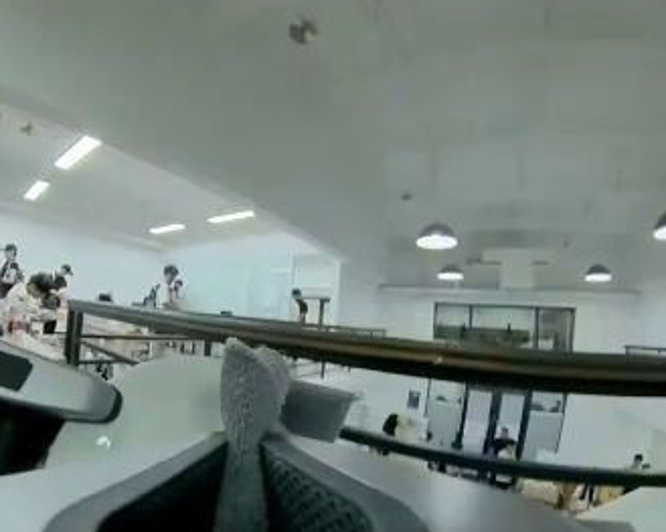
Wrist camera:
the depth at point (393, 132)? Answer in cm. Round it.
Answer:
Roughly 377 centimetres from the viewpoint.
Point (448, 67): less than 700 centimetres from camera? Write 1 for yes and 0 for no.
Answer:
1
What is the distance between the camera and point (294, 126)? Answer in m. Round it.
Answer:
Somewhere near 3.35 metres.
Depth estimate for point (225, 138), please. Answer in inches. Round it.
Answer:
Maybe 101 inches.
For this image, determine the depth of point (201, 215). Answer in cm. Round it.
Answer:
About 566 centimetres.
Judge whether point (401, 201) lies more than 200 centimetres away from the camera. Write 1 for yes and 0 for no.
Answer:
1
